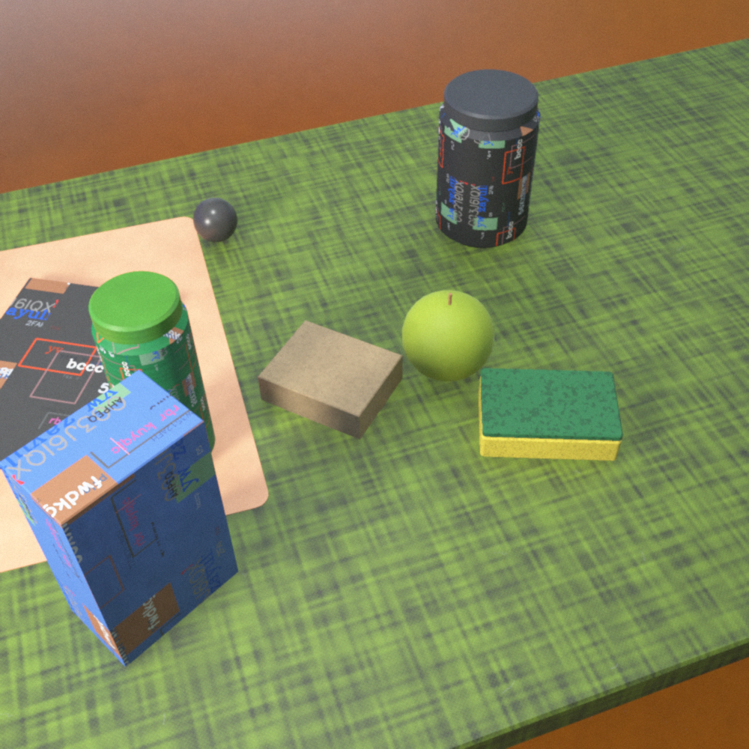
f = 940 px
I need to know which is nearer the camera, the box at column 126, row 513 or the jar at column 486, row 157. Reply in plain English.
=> The box, by the look of it.
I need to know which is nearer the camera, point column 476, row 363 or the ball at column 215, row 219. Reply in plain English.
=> Point column 476, row 363, by the look of it.
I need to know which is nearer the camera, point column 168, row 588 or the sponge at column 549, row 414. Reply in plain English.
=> Point column 168, row 588, by the look of it.
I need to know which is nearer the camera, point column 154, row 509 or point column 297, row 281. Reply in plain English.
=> Point column 154, row 509, by the look of it.
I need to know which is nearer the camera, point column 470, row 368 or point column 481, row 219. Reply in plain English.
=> Point column 470, row 368, by the look of it.
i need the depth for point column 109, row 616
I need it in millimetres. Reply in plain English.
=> Around 531 millimeters.
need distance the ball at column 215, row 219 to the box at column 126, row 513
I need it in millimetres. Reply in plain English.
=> Close to 391 millimeters.
